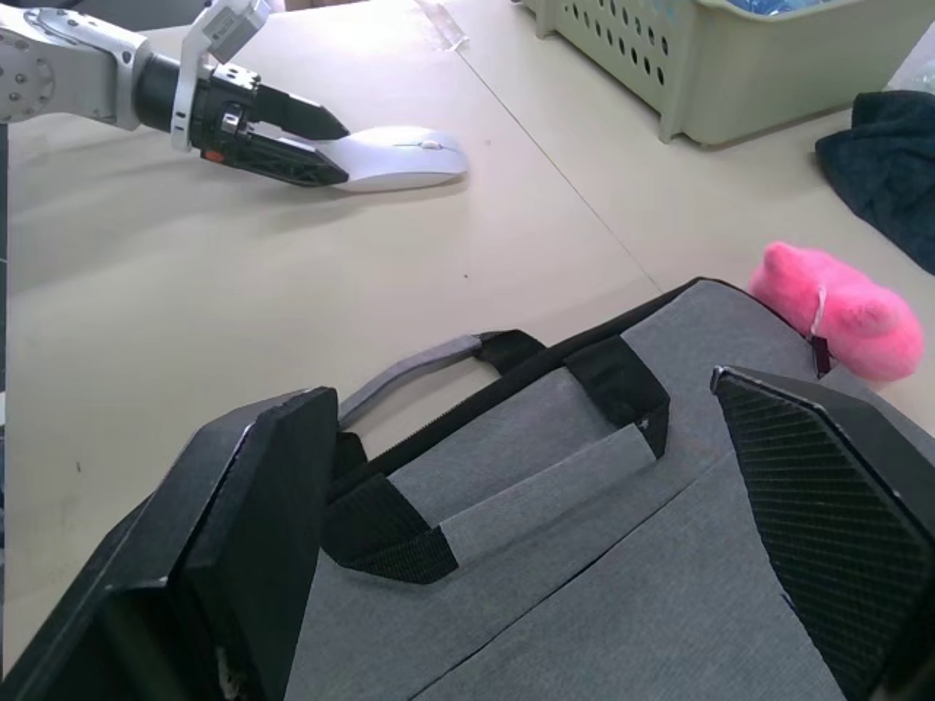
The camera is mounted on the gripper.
the mouse longest dimension: 0.096 m.
the mouse depth estimate: 0.432 m.
